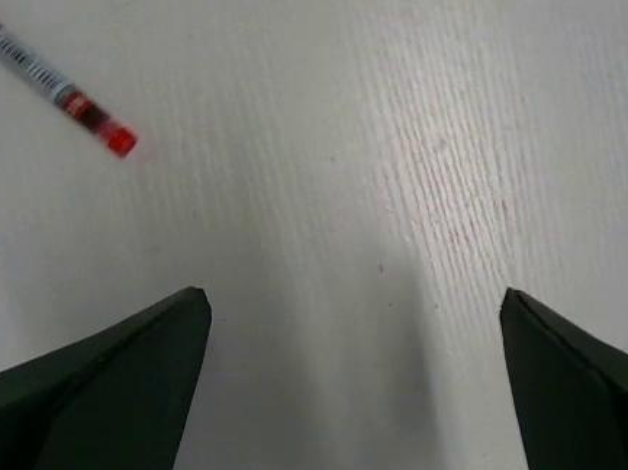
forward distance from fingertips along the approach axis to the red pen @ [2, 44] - 9.5 centimetres
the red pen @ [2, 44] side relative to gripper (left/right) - left
